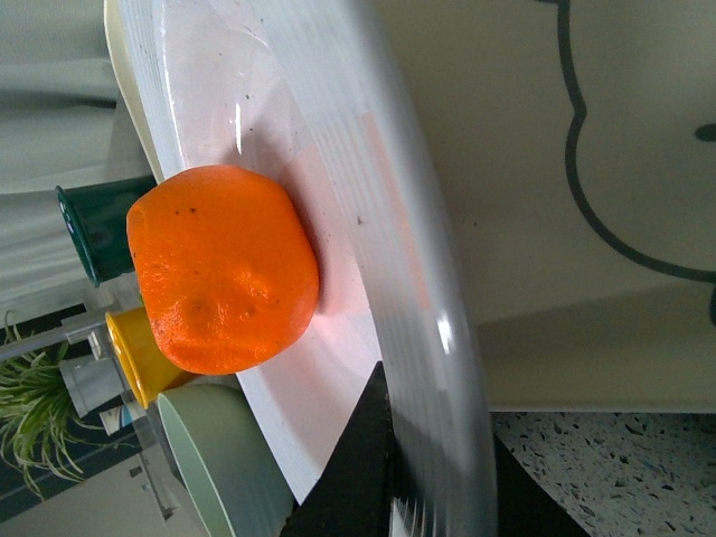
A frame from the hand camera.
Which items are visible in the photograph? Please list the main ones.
Orange, white dish, cups, plant
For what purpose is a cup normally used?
Holding beverages for drinking
How far is it from the point at pixel x=392, y=224 over to the orange at pixel x=222, y=270? A rough figure will do. Answer in a sentence.
The point at pixel x=392, y=224 and the orange at pixel x=222, y=270 sit about 88 mm from each other.
How far from the camera would you say the spot at pixel x=453, y=105 is? A rough figure will do. Answer in a sentence.
The distance from the camera to the spot at pixel x=453, y=105 comes out to 90 mm.
For the orange at pixel x=222, y=270 and the point at pixel x=392, y=224, whose distance to the camera is larger? Answer in a sentence.
In this photo, of the orange at pixel x=222, y=270 and the point at pixel x=392, y=224, the more distant one is the orange.
What's the distance between the spot at pixel x=679, y=477 and the spot at pixel x=580, y=323? A rough figure will do. Answer in a sentence.
The 3D distance between the spot at pixel x=679, y=477 and the spot at pixel x=580, y=323 comes to 40 mm.
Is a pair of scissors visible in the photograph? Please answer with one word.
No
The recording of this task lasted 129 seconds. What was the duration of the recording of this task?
The recording lasted 129 seconds.
